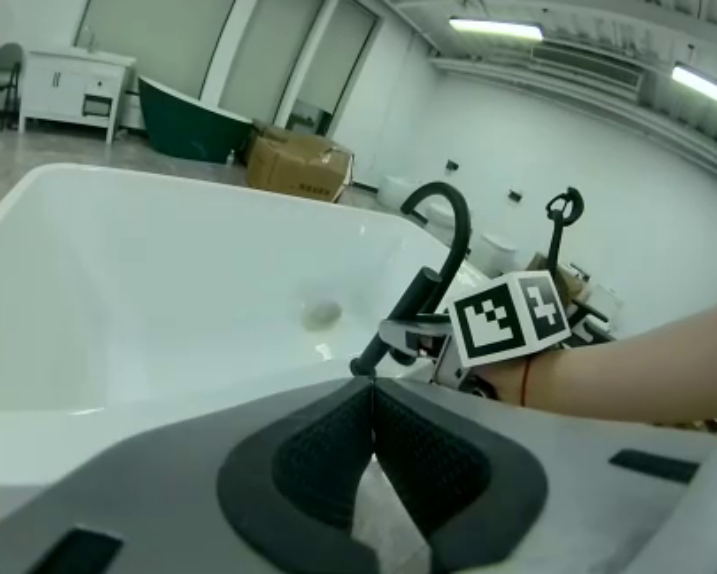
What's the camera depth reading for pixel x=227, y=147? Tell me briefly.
Around 2.41 metres.
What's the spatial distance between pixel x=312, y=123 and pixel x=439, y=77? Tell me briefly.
Estimated: 2.45 metres.
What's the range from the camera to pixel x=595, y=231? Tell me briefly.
Looks like 2.42 metres.
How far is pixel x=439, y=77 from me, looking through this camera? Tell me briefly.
About 3.64 metres.
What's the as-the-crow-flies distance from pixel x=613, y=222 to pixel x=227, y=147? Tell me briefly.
~4.38 metres
